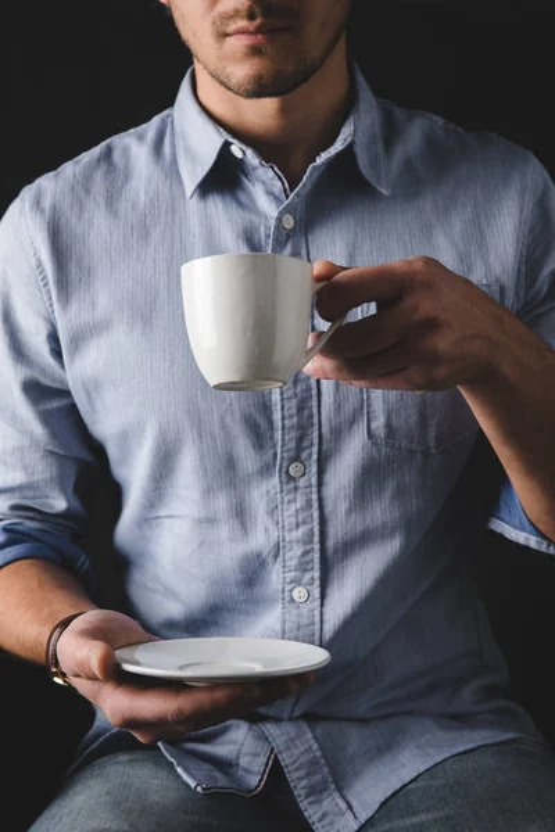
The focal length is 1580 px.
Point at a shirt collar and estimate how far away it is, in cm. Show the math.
Position in the image: (212, 136)
Endpoints: (176, 136), (382, 136)
Span in pixels = 382 - 176 = 206 px
Physical span ~ 17.8 cm
Depth = focal length * physical span / span in pixels = 1580 * 17.8 / 206 = 136.5 cm
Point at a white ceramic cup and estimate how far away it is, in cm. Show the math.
Position in the image: (250, 318)
Endpoints: (210, 257), (289, 377)
Span in pixels = sqrt((289 - 210)**2 + (377 - 257)**2) = 144 px
Physical span ~ 9.2 cm
Depth = focal length * physical span / span in pixels = 1580 * 9.2 / 144 = 100.9 cm
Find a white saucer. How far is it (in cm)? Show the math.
Position in the image: (221, 657)
Endpoints: (118, 660), (329, 657)
Span in pixels = sqrt((329 - 118)**2 + (660 - 657)**2) = 211 px
Physical span ~ 14.6 cm
Depth = focal length * physical span / span in pixels = 1580 * 14.6 / 211 = 109.3 cm
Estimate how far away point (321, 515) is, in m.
1.296
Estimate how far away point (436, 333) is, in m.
1.054
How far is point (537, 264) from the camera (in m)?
1.374
